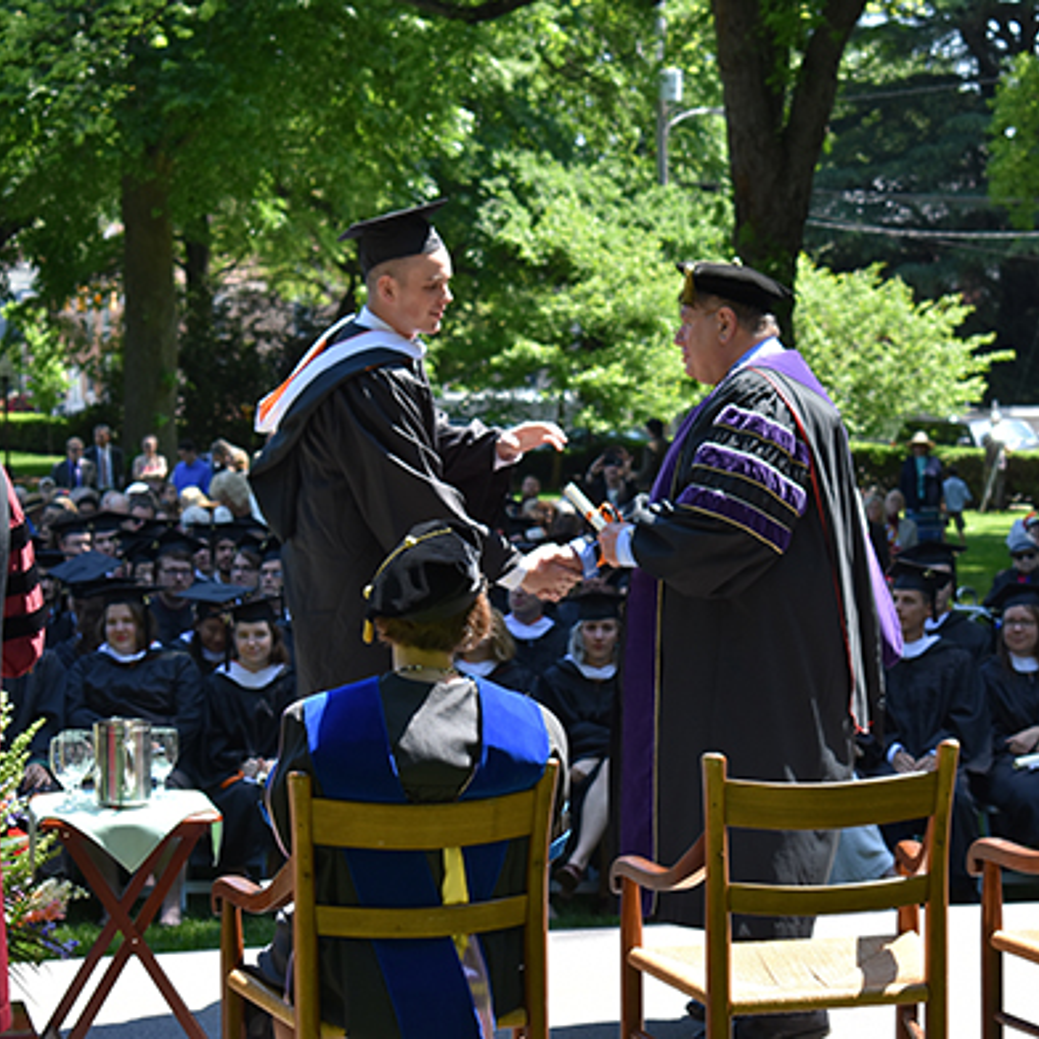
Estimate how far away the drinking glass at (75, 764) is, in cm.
457.0
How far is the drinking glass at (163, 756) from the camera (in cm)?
468.8
